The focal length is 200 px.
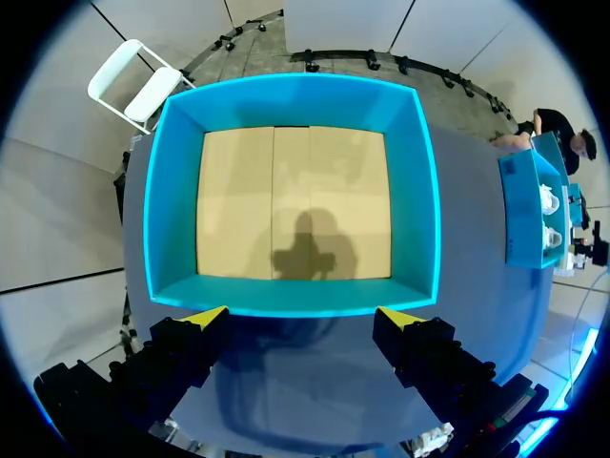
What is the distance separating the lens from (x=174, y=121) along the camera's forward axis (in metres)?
0.232

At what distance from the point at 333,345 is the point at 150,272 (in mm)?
336

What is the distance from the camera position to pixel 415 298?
218 millimetres

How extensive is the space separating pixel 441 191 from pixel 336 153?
9.32 inches

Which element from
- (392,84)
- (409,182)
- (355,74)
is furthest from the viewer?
(355,74)

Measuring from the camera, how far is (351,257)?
0.339 meters

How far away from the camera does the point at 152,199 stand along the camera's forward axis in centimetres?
21.2

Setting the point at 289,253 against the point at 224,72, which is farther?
the point at 224,72

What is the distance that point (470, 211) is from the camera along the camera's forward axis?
345 millimetres

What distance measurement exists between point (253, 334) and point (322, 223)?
0.804 feet

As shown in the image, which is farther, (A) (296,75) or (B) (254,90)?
(B) (254,90)

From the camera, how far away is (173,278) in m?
0.260

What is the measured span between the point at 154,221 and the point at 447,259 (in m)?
0.525

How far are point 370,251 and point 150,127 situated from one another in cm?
170.7

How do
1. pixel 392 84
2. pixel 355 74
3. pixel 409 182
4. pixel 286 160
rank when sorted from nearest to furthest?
pixel 392 84 < pixel 409 182 < pixel 286 160 < pixel 355 74

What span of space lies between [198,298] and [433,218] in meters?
0.308

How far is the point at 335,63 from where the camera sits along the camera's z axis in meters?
1.134

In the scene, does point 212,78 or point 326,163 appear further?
point 212,78

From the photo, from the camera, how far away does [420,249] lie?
242 mm

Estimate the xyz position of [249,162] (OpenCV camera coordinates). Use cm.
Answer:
(-9.7, -12.7, 33.7)

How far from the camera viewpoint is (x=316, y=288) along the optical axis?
29.1cm

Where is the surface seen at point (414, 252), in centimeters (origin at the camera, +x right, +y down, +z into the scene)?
(16.0, 2.7, 26.1)

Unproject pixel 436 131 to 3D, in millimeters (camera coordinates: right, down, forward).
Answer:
(305, -235, 346)
